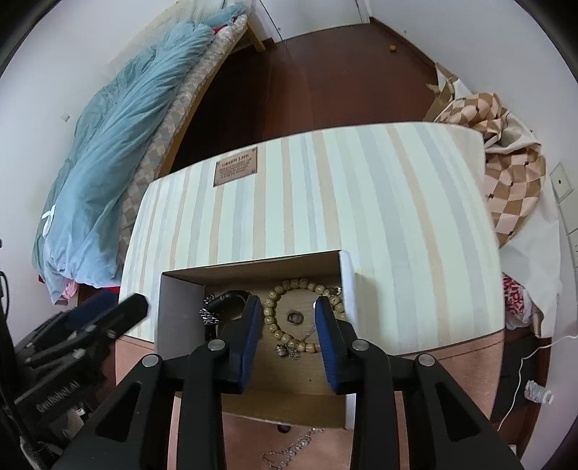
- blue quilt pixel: <119, 144>
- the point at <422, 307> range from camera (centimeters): 16.7
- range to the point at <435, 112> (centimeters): 49.5
